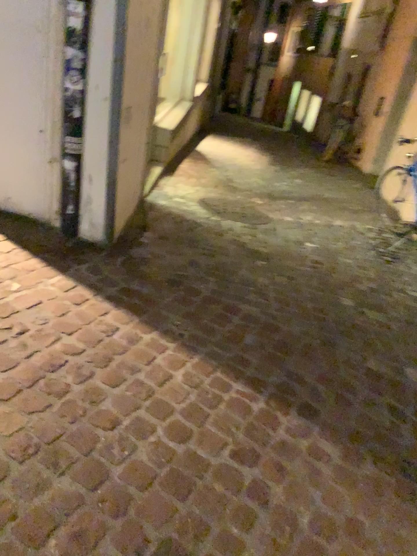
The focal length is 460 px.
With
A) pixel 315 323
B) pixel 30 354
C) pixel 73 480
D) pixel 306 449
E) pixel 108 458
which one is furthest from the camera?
pixel 315 323

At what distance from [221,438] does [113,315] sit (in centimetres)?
78

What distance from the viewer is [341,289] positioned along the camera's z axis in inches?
116

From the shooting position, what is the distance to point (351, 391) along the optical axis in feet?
6.49

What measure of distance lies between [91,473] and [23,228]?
5.52ft

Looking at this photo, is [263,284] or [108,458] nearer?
[108,458]

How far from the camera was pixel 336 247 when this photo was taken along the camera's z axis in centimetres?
375

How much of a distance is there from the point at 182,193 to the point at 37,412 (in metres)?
3.05

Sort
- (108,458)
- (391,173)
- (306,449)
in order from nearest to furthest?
(108,458) → (306,449) → (391,173)

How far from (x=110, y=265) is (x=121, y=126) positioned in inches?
30.3

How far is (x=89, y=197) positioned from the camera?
256cm

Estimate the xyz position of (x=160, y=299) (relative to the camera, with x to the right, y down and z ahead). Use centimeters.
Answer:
(-23, 14, 230)

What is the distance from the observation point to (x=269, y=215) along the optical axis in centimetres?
427

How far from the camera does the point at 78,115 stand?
94.2 inches

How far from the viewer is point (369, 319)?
2.62m

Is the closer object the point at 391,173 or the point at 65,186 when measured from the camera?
the point at 65,186

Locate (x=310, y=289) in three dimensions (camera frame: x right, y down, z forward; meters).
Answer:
(0.64, 0.10, 2.84)

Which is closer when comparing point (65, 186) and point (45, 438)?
point (45, 438)

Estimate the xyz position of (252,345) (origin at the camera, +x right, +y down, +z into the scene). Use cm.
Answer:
(20, 34, 211)

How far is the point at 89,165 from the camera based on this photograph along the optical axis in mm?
2482

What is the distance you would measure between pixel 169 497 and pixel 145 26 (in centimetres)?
212

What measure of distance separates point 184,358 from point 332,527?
0.82 m

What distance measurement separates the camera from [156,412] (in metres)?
1.62
